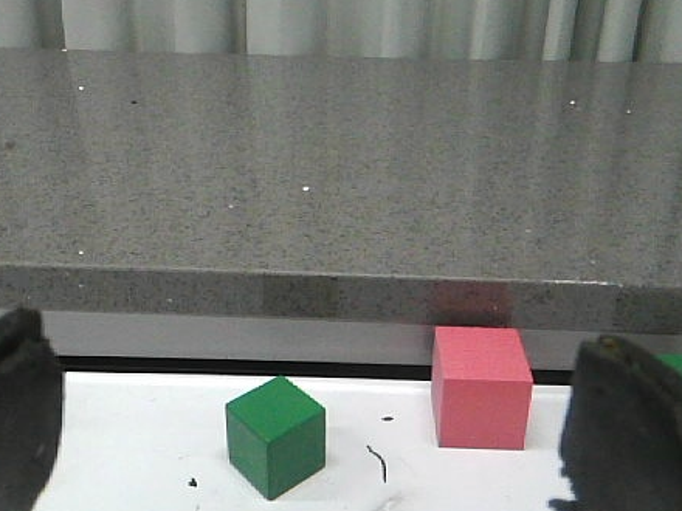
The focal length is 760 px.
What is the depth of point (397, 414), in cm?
56.3
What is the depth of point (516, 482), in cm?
50.5
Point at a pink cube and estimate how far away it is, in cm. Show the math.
Location: (479, 377)
Endpoints: (479, 446), (483, 328)
Span in the image = √((483 - 479)² + (446 - 328)²) = 118 px
Actual span ≈ 8.1 cm
Distance = focal length × actual span / span in the image = 760 × 8.1 / 118 = 52.2 cm
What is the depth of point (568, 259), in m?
0.583
